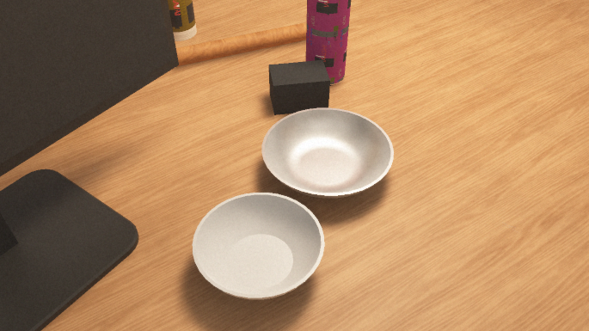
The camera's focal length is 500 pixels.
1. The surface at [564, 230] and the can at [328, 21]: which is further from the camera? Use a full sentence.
Comparing the surface at [564, 230] with the can at [328, 21], the object at greater depth is the can at [328, 21].
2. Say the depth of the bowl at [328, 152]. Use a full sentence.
The bowl at [328, 152] appears at a camera distance of 57.3 cm.
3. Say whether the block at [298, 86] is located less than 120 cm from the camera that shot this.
yes
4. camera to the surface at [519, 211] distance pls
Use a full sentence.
In camera coordinates, the surface at [519, 211] has a depth of 51.7 cm.
